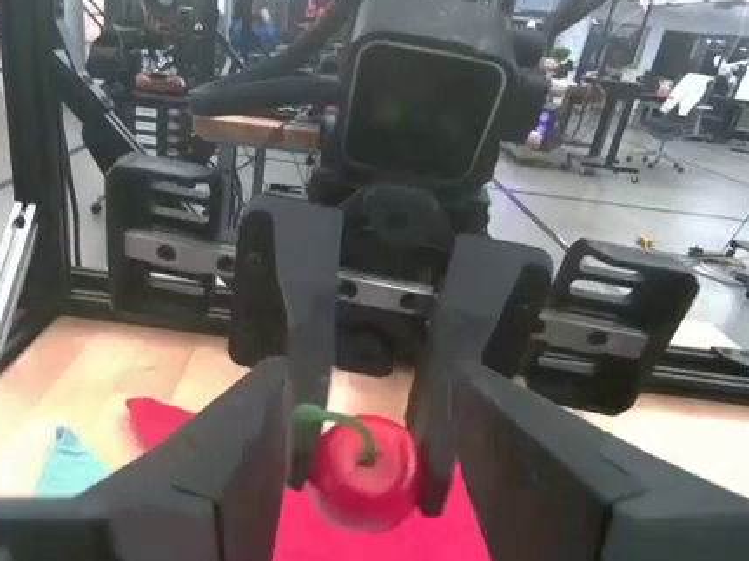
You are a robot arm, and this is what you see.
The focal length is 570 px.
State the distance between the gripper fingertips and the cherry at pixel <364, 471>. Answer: Approx. 1.0 inches
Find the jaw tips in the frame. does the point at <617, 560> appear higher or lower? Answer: Lower
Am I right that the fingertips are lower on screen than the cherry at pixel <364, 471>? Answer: No
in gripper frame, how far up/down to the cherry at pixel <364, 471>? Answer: Down 0.9 inches
